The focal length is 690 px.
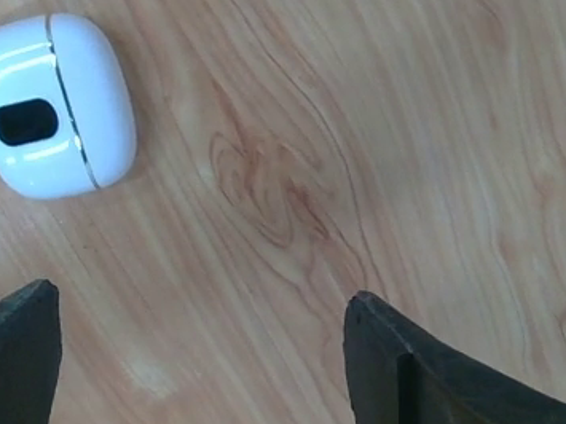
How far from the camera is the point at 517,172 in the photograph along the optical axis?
24.1 centimetres

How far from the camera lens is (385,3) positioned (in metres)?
0.217

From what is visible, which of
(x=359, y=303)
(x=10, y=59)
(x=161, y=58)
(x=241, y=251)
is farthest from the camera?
(x=241, y=251)

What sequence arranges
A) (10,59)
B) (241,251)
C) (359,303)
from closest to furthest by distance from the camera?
1. (359,303)
2. (10,59)
3. (241,251)

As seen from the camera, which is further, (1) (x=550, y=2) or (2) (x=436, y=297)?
(2) (x=436, y=297)

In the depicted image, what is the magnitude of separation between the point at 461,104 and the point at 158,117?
0.099m

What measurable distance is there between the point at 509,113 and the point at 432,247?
5.2 cm

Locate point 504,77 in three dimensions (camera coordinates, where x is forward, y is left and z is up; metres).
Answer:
(0.229, -0.071, 0.044)

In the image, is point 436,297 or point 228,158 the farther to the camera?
point 436,297

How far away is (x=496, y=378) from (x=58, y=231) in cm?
16.9

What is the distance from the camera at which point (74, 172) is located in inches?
7.82

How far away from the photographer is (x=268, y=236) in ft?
0.781

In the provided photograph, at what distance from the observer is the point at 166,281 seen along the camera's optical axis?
0.239 m

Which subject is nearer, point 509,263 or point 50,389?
point 50,389

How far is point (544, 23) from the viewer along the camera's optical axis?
0.738 feet

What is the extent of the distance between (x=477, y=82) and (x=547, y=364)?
115 millimetres

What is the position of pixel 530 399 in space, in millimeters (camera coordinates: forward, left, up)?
(88, -31, -24)

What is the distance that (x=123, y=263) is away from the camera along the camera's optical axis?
0.235m

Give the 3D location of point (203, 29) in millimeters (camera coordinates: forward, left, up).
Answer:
(212, 25, 57)

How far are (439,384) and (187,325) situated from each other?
0.166 metres

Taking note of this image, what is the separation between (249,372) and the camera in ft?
0.838

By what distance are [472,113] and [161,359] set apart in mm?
139

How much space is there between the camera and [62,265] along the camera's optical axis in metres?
0.232
